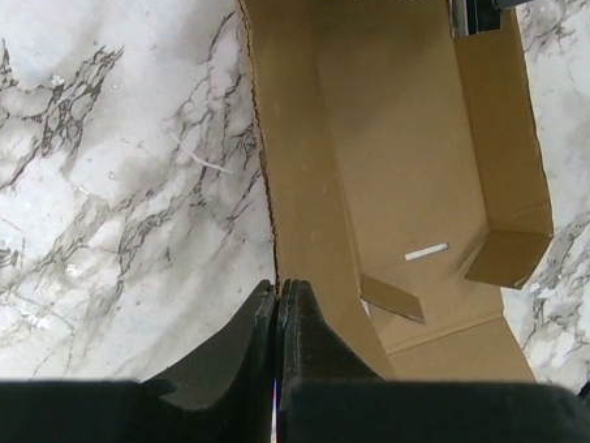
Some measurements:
**Question:** what is distance of the spot at (427, 149) to the camera
Options: 20.2 cm | 30.9 cm | 13.2 cm | 8.6 cm
**Answer:** 30.9 cm

**Question:** Please report the distance between the lens and the spot at (393, 360).
Options: 8.0 cm | 15.9 cm | 31.8 cm
**Answer:** 31.8 cm

**Question:** Estimate the distance from the camera to the spot at (408, 42).
Options: 29.9 cm | 54.8 cm | 100.6 cm
**Answer:** 29.9 cm

**Question:** What's the camera's distance to the spot at (158, 90)?
Options: 13.2 cm | 28.2 cm
**Answer:** 28.2 cm

**Question:** Are the camera and the spot at (121, 112) less than 20 cm apart?
Options: No | Yes
**Answer:** No

